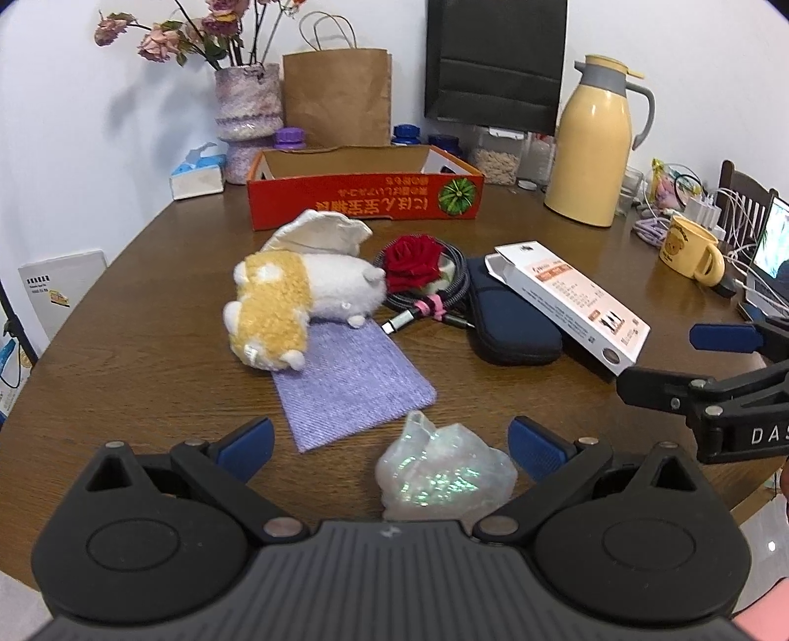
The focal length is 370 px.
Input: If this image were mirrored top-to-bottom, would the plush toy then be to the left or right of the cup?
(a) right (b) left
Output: (b)
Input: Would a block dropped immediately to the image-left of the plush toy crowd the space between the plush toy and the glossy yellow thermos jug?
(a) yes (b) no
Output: (b)
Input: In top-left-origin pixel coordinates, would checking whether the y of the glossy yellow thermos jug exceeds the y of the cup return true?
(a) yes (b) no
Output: (b)
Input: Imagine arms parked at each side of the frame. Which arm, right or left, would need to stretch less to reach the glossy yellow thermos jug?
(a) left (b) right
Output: (b)
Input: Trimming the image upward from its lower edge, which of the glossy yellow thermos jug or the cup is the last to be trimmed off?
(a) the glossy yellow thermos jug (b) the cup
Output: (a)
